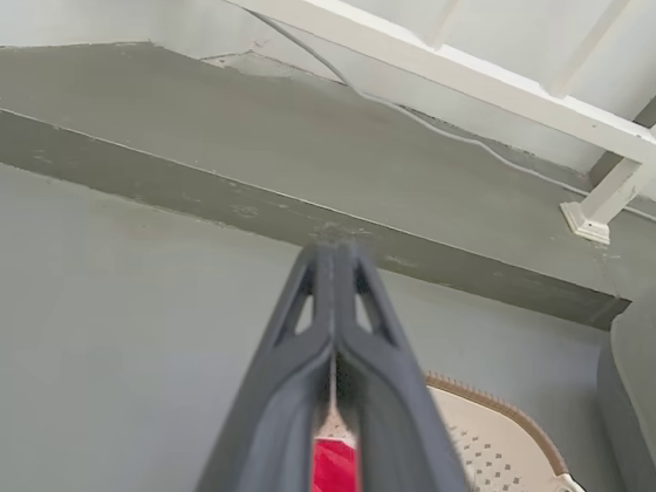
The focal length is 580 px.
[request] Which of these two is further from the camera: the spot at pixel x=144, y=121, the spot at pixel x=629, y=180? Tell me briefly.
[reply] Probably the spot at pixel x=629, y=180.
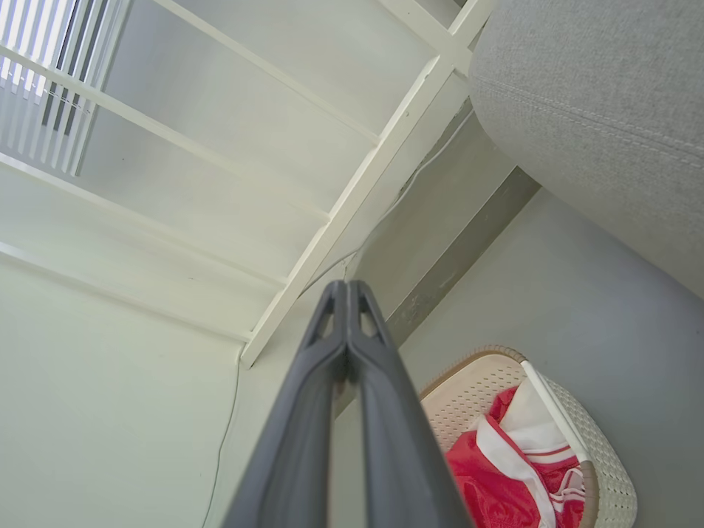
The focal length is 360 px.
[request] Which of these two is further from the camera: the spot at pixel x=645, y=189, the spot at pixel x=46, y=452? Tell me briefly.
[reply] Probably the spot at pixel x=46, y=452.
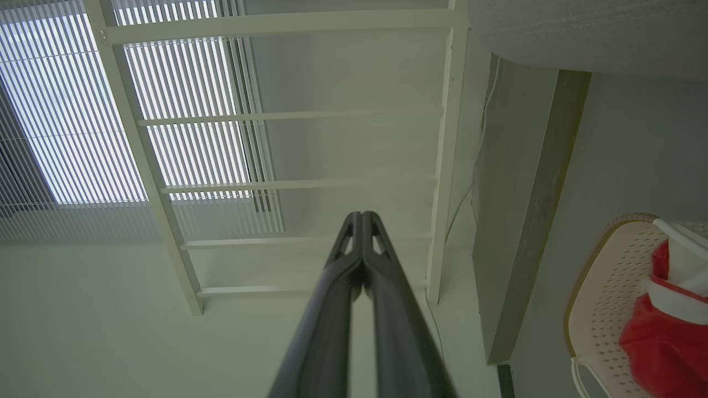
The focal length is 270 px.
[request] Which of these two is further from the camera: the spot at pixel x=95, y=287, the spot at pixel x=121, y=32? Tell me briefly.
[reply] Probably the spot at pixel x=95, y=287.
